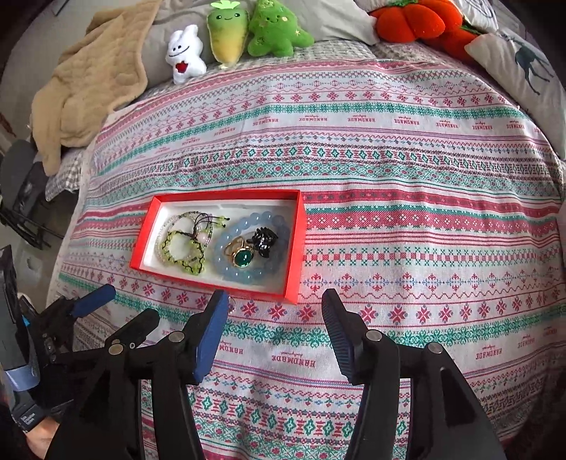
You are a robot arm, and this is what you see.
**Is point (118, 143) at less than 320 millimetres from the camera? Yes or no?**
No.

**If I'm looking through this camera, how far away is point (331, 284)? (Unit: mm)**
202 millimetres.

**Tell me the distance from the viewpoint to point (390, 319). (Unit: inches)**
6.6 inches.

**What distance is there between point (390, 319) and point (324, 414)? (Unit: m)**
0.108 metres.

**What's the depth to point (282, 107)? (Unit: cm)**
29.3 centimetres.

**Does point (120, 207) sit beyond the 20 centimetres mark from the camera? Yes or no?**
Yes.

